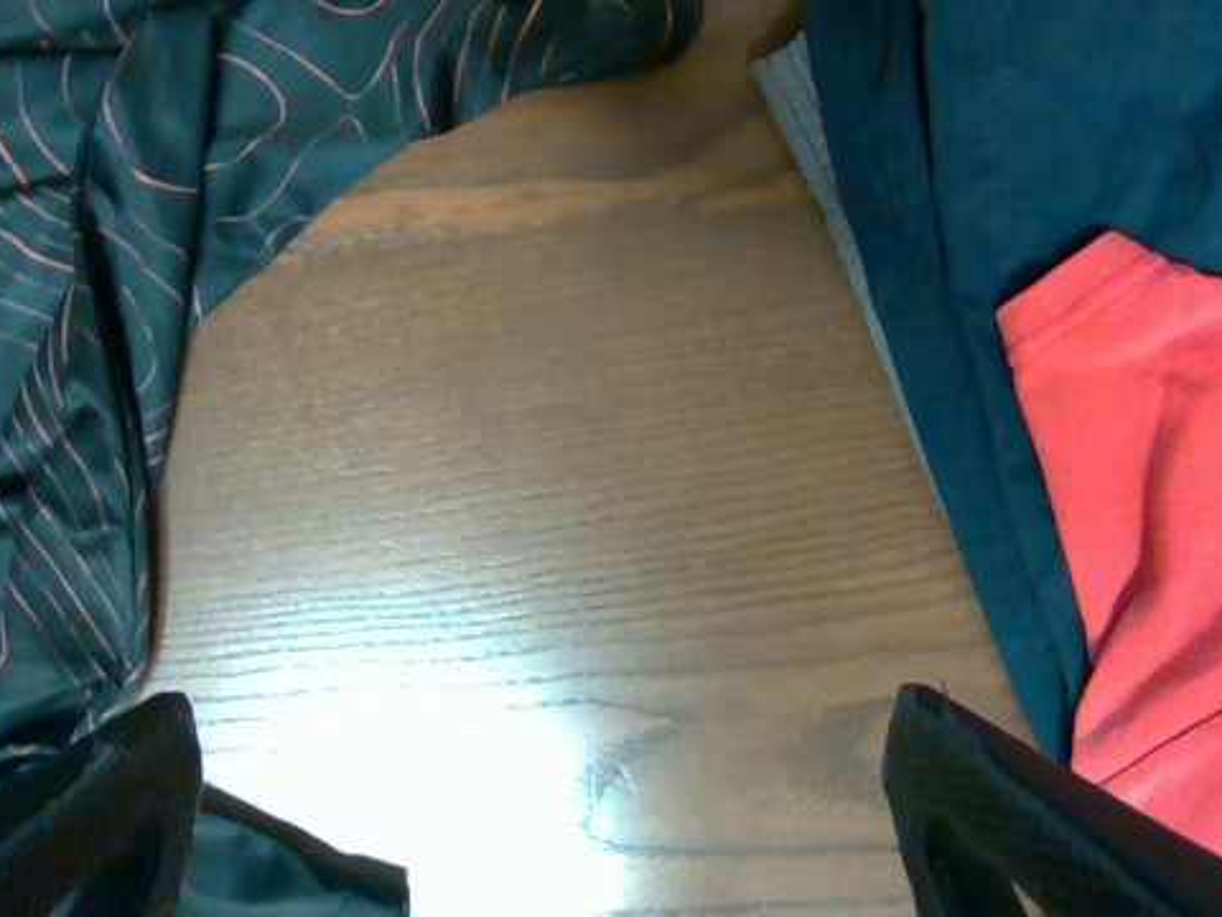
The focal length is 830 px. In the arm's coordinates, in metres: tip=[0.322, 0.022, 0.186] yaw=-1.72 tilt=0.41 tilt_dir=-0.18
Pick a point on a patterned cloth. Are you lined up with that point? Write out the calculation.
Patterned cloth: pixel (29, 166)
Going straight down, the gripper lands at: (530, 544)
Offset right in the image ≈ -0.174 m
Offset up in the image ≈ 0.131 m
Image right, in the arm's axes = (cos(yaw), sin(yaw)) = (cos(-1.72), sin(-1.72)) = (-0.149, -0.989)
Image up, in the arm's axes = (-sin(yaw), cos(yaw)) = (0.989, -0.149)
Move = offset right * image right + offset up * image up = -0.174 * (-0.149, -0.989) + 0.131 * (0.989, -0.149) = (0.155, 0.153) m
Target = tip + move = (0.322, 0.022) + (0.155, 0.153) = (0.477, 0.175) m
Distance to move = sqrt(0.155^2 + 0.153^2) = 0.218 m
Lined up (within 0.02 m)? 0.218 >= 0.02, so no
